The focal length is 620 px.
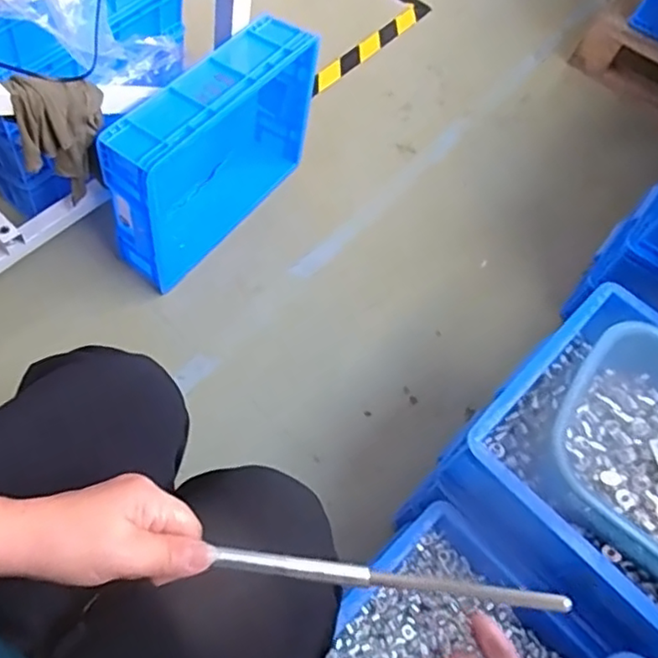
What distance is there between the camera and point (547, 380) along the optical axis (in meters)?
0.827

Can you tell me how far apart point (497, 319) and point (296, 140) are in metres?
0.485

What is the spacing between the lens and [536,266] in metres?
1.199

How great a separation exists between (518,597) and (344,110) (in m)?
1.152

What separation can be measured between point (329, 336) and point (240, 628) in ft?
2.052

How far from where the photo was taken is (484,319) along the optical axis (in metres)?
1.135

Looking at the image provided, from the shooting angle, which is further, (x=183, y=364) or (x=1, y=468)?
(x=183, y=364)

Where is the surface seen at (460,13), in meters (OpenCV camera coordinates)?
(0.317, -0.769, 1.514)

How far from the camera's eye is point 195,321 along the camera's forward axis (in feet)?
3.302

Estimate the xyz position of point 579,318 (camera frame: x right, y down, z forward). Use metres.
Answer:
(0.287, -0.016, 0.785)

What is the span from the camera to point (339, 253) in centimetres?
117.0

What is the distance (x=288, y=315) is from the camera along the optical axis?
1074 mm

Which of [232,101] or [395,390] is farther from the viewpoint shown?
[395,390]

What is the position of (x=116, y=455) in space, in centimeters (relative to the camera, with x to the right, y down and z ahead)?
(-16.3, 9.6, 46.7)

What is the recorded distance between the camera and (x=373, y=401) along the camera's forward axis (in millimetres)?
1029

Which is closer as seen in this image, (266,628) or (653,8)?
(266,628)

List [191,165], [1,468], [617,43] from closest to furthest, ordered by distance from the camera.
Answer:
1. [1,468]
2. [191,165]
3. [617,43]

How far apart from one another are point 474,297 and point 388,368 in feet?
0.734

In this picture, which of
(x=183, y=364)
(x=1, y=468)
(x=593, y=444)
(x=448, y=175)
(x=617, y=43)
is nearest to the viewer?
(x=1, y=468)

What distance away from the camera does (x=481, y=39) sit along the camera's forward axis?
156.8 cm

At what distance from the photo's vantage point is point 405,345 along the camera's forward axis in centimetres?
108.9

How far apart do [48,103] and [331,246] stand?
58.7 cm

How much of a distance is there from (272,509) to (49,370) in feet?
0.745
